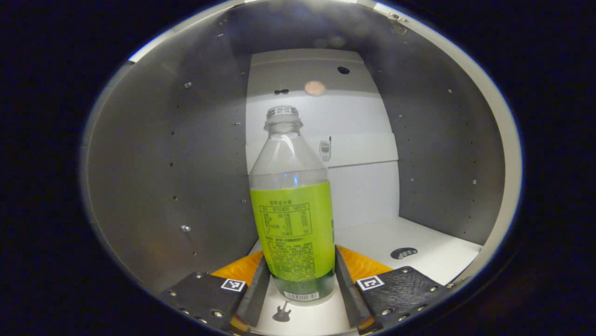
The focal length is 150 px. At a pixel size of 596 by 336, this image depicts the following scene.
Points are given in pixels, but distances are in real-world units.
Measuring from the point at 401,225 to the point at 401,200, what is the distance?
77 mm

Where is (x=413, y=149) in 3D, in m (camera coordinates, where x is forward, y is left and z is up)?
(0.260, -0.262, 0.054)

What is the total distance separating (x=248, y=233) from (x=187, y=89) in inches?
12.42

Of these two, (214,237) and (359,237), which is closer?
(214,237)

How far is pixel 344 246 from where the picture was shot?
25.3 centimetres

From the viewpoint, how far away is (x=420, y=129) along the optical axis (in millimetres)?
219

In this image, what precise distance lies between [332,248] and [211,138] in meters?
0.221

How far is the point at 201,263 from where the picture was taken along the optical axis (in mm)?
113

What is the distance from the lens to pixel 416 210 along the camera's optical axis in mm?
252

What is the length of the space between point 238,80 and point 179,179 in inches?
12.42

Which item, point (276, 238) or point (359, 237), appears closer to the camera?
point (276, 238)

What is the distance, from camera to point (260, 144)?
359mm

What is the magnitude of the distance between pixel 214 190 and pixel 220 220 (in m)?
0.051

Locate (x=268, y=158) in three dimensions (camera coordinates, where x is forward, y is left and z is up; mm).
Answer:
(98, 19, 9)

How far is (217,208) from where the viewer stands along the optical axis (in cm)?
18.9

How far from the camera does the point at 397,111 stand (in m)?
0.284

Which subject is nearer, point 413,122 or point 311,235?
point 311,235

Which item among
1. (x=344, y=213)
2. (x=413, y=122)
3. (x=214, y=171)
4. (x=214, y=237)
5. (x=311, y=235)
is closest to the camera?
(x=311, y=235)

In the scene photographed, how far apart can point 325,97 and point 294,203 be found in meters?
0.390

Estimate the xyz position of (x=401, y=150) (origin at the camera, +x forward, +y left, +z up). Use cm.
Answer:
(30.8, -26.2, 5.6)

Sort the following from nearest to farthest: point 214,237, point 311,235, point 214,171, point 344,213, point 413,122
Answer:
point 311,235
point 214,237
point 214,171
point 413,122
point 344,213

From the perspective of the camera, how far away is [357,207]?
0.358 meters

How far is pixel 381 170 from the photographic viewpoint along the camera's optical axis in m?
0.362
